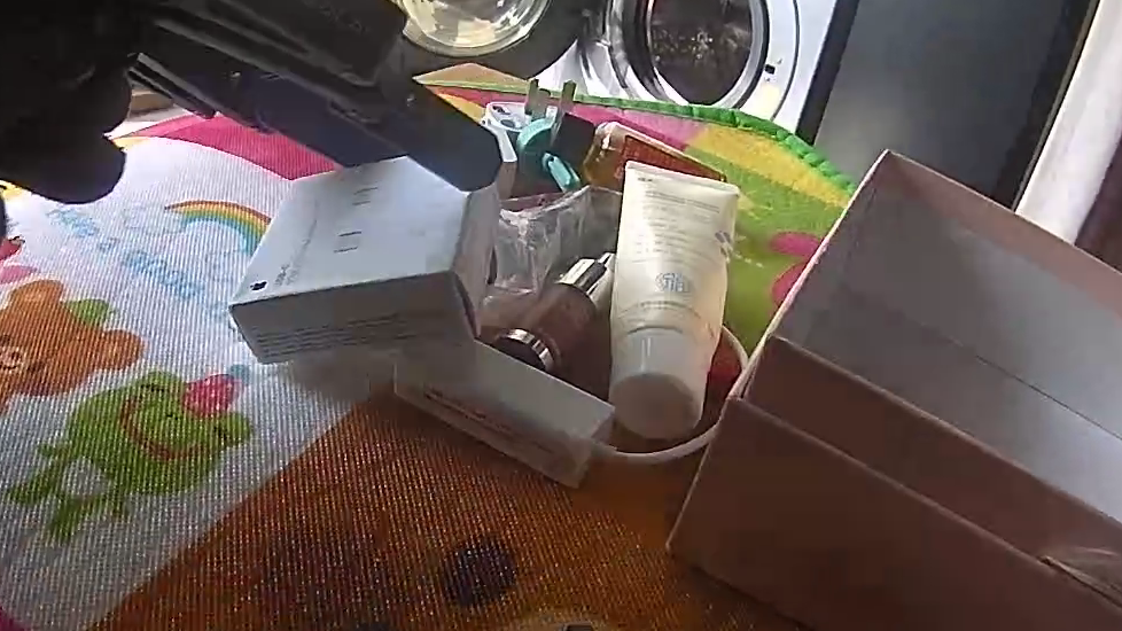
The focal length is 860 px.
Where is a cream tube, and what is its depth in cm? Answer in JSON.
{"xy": [670, 277], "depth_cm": 26.4}
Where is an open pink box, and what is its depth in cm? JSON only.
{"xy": [1026, 472], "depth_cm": 15.5}
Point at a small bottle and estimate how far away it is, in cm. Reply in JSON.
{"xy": [567, 311], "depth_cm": 26.0}
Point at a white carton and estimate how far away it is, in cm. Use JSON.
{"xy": [372, 271], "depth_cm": 21.0}
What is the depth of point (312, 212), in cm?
23.5
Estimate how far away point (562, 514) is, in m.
0.22
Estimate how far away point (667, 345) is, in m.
0.24
